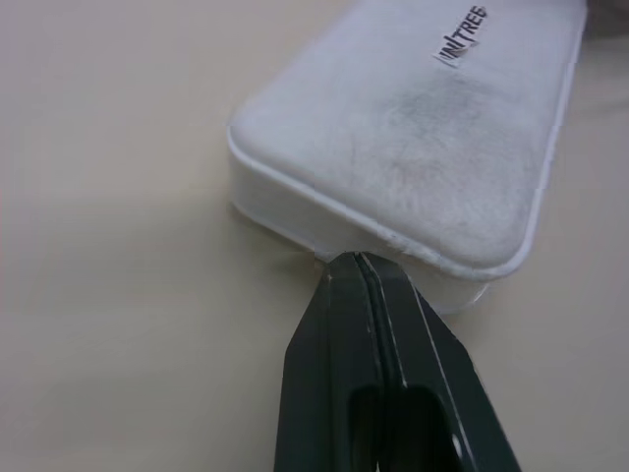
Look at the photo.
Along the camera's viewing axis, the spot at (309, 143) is 10.0 cm out.
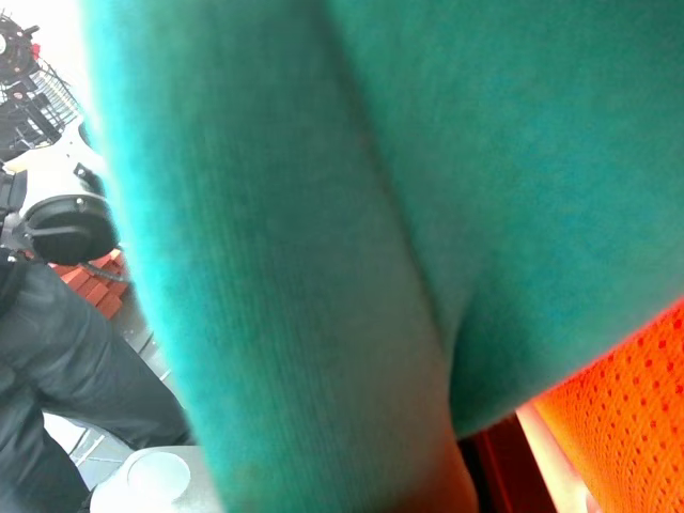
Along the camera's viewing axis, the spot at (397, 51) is 4.9 cm out.
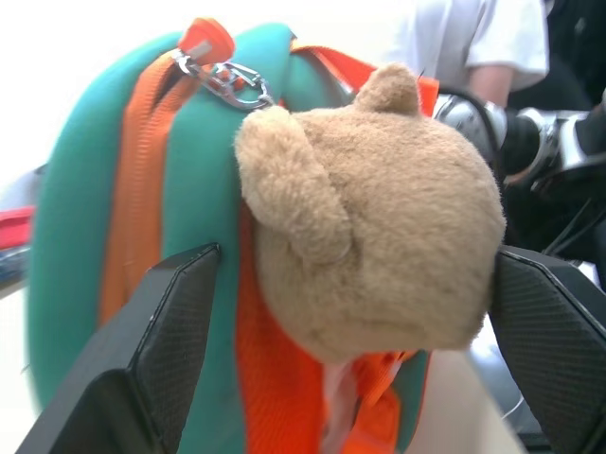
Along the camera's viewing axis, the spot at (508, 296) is 8.3 cm out.
